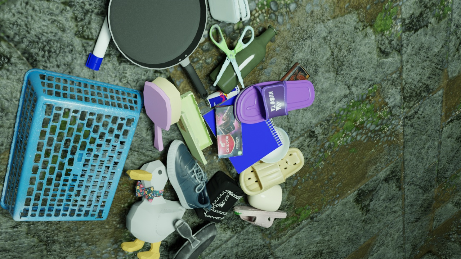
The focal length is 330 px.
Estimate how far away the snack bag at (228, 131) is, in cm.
93.0
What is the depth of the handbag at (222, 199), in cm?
104.9
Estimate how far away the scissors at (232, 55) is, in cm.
81.1
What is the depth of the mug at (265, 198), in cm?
114.3
